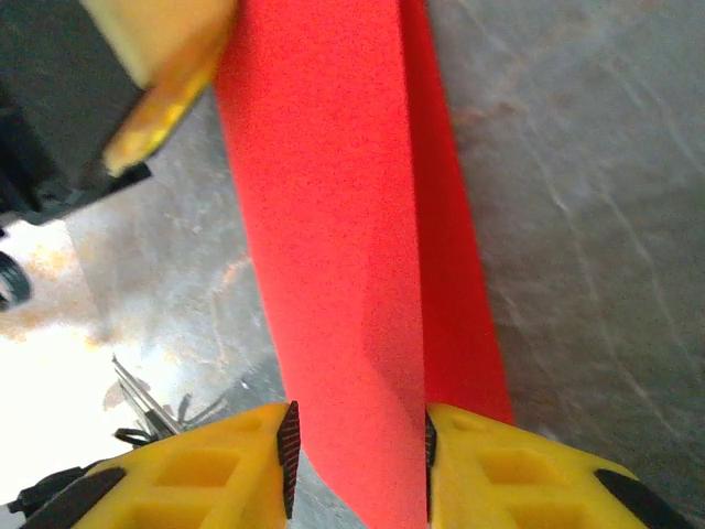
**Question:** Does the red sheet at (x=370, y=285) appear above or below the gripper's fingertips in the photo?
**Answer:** above

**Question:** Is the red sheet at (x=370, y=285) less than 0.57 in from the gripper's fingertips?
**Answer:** no

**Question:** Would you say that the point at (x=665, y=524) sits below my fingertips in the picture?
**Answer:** yes

